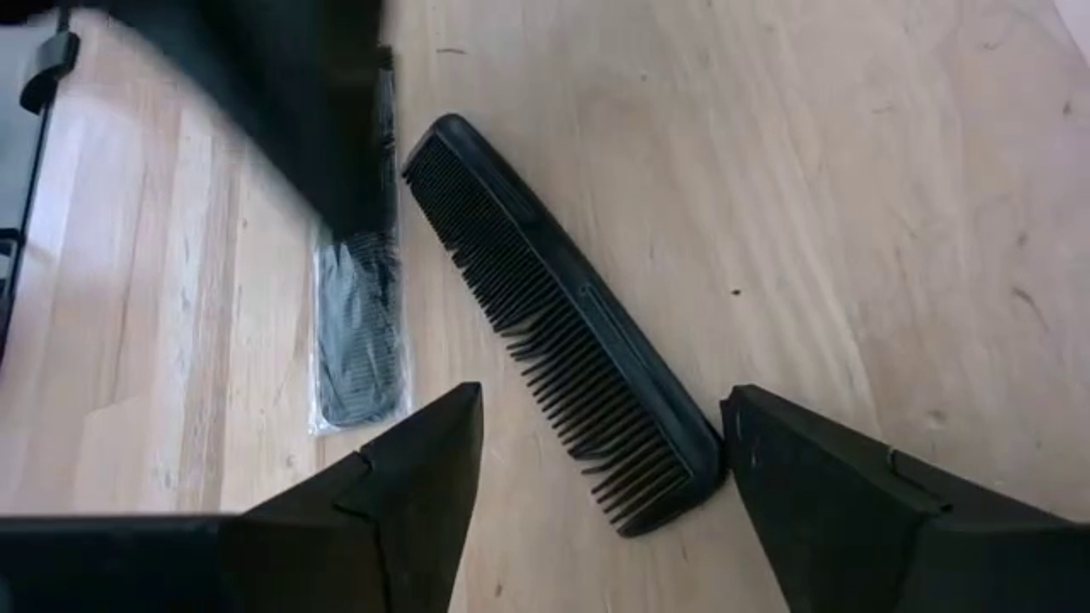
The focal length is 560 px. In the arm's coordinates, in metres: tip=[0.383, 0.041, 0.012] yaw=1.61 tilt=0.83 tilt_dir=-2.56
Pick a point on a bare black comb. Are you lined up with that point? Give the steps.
Bare black comb: at (562, 324)
Going straight down, the gripper lands at: (620, 409)
Error right in the image ≈ -0.013 m
Error up in the image ≈ 0.020 m
Image right, in the arm's axes = (cos(yaw), sin(yaw)) = (cos(1.61), sin(1.61)) = (-0.039, 0.999)
Image up, in the arm's axes = (-sin(yaw), cos(yaw)) = (-0.999, -0.039)
Move = error right · image right + error up · image up = -0.013 · (-0.039, 0.999) + 0.020 · (-0.999, -0.039) = (-0.019, -0.014) m
Target = tip + move = (0.383, 0.041) + (-0.019, -0.014) = (0.364, 0.027) m
Length of the move = √((-0.019)² + (-0.014)²) = 0.024 m
Lined up (within 0.02 m)? 0.024 ≥ 0.02, so no
